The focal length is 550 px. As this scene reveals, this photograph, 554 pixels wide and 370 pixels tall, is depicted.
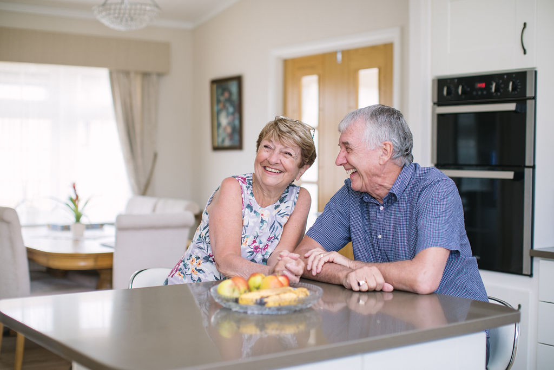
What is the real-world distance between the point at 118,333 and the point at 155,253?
2264 mm

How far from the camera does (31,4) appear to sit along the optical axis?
222 inches

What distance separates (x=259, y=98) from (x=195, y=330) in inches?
171

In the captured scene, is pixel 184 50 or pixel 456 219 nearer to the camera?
pixel 456 219

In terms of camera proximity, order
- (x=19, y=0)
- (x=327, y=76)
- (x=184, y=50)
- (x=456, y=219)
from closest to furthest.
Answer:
(x=456, y=219), (x=327, y=76), (x=19, y=0), (x=184, y=50)

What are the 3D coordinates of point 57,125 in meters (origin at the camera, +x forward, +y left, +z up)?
(5.90, 2.34, 0.63)

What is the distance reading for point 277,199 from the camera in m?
2.08

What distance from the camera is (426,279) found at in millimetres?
1541

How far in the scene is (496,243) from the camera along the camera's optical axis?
273 centimetres

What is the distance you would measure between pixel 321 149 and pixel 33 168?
3.12 m

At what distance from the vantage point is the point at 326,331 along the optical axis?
3.68 feet

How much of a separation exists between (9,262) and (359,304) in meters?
2.53

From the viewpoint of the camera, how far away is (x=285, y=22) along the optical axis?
4.91 meters

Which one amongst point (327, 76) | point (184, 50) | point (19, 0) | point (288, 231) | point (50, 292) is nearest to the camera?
point (288, 231)

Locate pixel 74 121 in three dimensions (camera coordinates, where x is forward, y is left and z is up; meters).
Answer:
(6.00, 2.20, 0.69)

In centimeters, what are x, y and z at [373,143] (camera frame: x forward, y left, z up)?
(179, -31, 13)

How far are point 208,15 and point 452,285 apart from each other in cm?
509

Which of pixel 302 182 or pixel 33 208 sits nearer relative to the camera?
pixel 302 182

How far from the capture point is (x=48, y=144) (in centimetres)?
586

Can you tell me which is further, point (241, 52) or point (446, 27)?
point (241, 52)

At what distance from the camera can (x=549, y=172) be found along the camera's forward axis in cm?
259

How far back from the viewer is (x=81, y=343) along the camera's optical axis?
1016mm

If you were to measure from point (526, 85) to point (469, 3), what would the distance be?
546 mm
